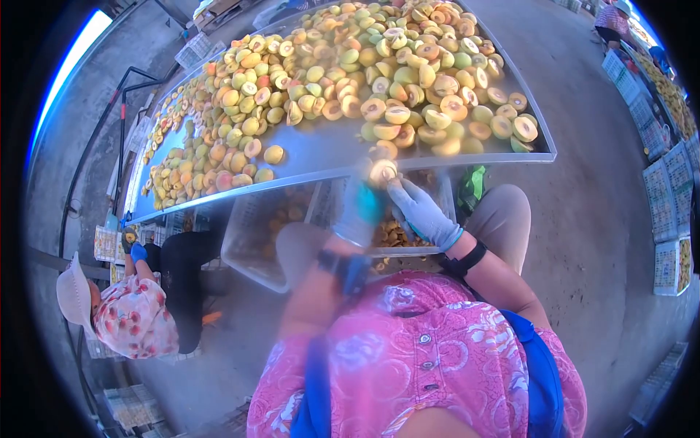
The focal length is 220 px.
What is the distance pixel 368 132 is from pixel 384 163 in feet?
0.583

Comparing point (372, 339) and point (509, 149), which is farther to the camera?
point (509, 149)

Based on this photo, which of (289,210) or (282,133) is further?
(289,210)

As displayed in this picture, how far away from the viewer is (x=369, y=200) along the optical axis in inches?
14.69

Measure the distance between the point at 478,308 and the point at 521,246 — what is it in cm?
19.8

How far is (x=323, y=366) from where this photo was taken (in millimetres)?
201

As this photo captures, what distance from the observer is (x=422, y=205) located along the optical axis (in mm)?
349

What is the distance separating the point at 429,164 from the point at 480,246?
0.191 m

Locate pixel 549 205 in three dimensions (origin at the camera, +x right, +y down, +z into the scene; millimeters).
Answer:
(759, -76, 713)

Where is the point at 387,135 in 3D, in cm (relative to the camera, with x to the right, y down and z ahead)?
(4.1, -19.4, 46.8)

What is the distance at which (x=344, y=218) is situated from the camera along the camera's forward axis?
0.383 meters

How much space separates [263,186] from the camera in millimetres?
521

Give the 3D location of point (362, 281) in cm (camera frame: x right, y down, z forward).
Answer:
(-1.0, 9.3, 35.3)

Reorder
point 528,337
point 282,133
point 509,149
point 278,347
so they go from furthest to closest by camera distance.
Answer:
point 282,133 → point 509,149 → point 278,347 → point 528,337

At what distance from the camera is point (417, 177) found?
742 millimetres

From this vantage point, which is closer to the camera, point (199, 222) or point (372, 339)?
point (372, 339)

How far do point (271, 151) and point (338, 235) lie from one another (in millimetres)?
355

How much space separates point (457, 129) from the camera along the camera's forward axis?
0.455m

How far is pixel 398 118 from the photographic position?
470 millimetres

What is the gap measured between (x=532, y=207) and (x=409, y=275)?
0.689 meters

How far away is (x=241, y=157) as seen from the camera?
1.921 feet

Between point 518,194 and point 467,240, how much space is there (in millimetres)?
171

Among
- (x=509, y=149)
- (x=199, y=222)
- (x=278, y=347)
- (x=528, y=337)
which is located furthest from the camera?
(x=199, y=222)
